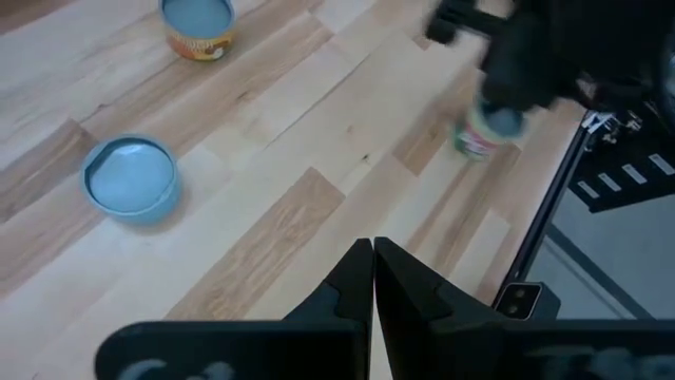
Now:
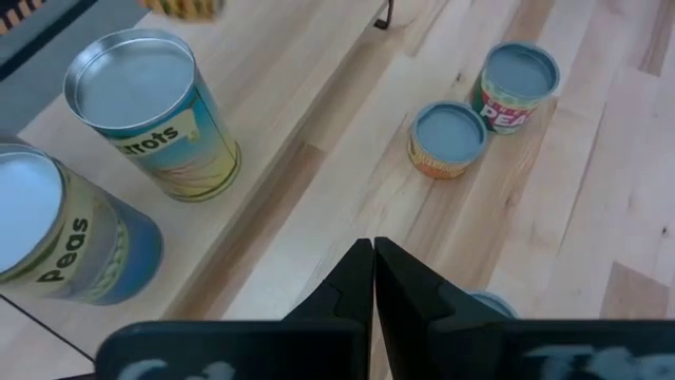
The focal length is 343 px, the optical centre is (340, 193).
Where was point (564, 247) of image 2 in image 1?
[274, 145]
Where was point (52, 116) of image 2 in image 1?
out of view
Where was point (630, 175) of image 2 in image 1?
[360, 110]
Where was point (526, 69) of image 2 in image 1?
out of view
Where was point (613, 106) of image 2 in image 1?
[376, 56]
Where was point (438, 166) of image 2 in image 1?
[175, 37]
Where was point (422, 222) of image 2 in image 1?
[148, 86]
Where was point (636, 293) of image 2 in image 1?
[316, 194]
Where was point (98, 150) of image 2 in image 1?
out of view
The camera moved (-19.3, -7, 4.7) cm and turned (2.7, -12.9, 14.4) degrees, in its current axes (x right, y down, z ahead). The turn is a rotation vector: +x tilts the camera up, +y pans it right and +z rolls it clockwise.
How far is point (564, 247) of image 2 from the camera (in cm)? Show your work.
Match in image 1: (274, 145)
Lens distortion: small
With the camera's turn undone = (274, 145) rotated by (-2.7, 12.9, -14.4) degrees = (344, 170)
Shift in x = 344 - 564 = -220 px
Pixels from centre = 344 - 340 = 4 px
Depth = (focal length · move right - pixels from centre · move ahead) / shift = (343 · (-19.3) - 4 · 4.7) / (-220) = (-6619.9 - 18.8) / (-220) = -6638.7 / (-220) = 30.2 cm
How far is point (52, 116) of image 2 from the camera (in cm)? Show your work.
Match in image 1: out of view, so can't triangulate
Depth by eye ≈ 28.3 cm
